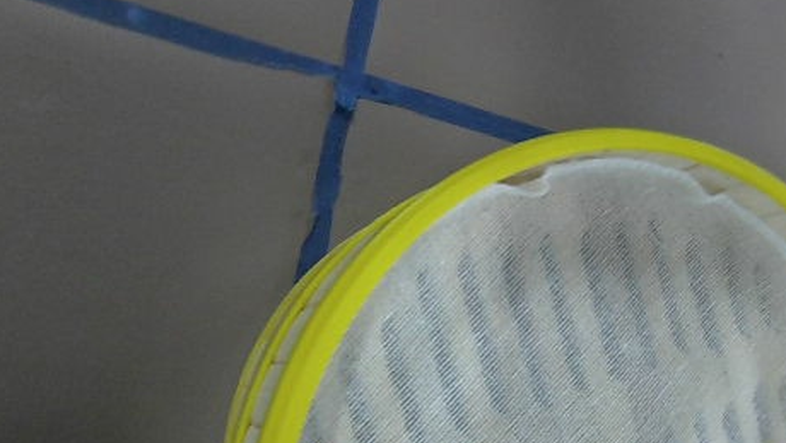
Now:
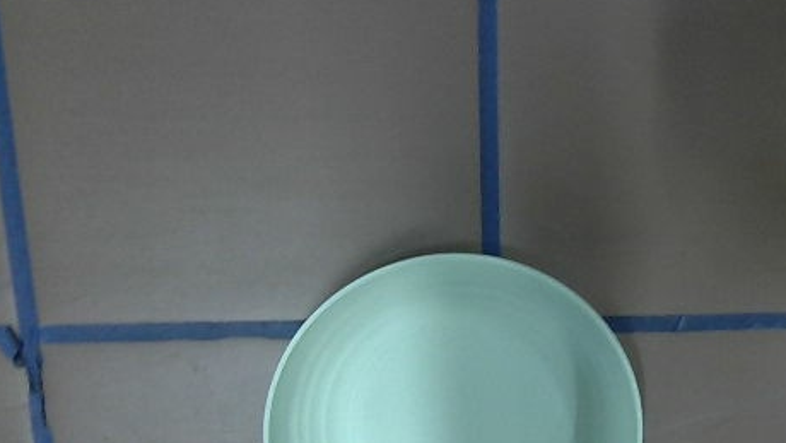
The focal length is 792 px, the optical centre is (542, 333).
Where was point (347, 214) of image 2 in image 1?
out of view
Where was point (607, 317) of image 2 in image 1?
out of view
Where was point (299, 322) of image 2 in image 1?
out of view
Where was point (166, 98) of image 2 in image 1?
out of view
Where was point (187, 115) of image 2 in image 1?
out of view
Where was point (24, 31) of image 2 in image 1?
out of view
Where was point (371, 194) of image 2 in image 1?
out of view
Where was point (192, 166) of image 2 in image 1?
out of view
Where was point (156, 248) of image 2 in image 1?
out of view
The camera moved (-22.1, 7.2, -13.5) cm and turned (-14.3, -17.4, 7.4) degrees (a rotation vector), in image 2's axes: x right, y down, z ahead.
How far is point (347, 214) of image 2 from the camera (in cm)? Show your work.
In image 1: out of view, so can't triangulate
Depth ≈ 42.1 cm
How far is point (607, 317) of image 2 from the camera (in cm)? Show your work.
In image 1: out of view, so can't triangulate
Depth ≈ 45.0 cm
